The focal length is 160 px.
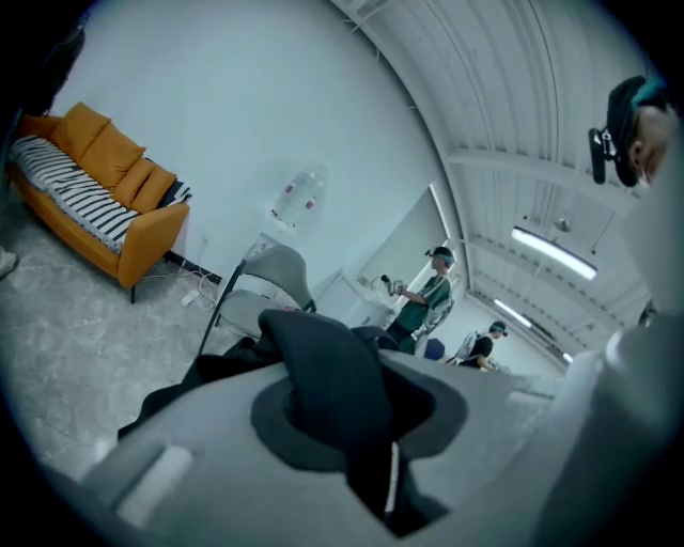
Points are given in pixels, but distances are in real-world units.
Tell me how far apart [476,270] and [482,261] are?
80.0 cm

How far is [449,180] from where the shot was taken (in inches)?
79.80

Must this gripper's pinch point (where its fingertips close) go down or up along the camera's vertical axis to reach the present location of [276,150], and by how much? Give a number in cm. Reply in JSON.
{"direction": "up", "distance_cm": 108.5}

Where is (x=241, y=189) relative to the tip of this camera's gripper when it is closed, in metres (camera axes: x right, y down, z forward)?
(-0.907, -0.754, 1.020)

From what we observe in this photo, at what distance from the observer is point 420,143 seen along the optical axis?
1655mm

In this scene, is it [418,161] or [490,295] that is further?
[490,295]

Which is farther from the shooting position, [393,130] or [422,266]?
[422,266]

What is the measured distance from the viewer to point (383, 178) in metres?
1.688

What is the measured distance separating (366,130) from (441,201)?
1.819m

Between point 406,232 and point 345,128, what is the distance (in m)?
1.778

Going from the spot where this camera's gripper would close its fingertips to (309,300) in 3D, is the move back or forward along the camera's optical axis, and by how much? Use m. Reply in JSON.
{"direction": "forward", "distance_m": 0.914}

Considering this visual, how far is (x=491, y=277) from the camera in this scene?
372.8 centimetres

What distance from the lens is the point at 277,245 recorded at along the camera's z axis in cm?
117.9

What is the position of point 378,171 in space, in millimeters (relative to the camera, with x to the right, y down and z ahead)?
(354, -1134, 1619)

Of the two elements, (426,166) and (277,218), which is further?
(426,166)

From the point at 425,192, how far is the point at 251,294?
276.6 cm

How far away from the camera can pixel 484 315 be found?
420.3cm

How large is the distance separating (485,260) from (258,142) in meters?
4.918

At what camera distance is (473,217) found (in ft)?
8.552

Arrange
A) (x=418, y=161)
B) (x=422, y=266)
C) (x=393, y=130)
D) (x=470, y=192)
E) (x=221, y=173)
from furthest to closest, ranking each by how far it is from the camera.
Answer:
(x=422, y=266) > (x=470, y=192) > (x=418, y=161) > (x=393, y=130) > (x=221, y=173)

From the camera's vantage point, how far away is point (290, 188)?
114.4 centimetres

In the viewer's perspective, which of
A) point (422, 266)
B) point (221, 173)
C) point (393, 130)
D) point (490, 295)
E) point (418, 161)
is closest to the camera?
point (221, 173)

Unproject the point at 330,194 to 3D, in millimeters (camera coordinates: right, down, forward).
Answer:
(-165, -773, 1511)

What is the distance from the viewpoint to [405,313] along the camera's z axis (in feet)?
6.724

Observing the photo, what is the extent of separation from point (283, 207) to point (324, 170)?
50.1 cm

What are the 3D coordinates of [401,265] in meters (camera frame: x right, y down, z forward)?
(0.999, -0.125, 2.891)

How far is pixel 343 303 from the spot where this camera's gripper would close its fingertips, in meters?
1.716
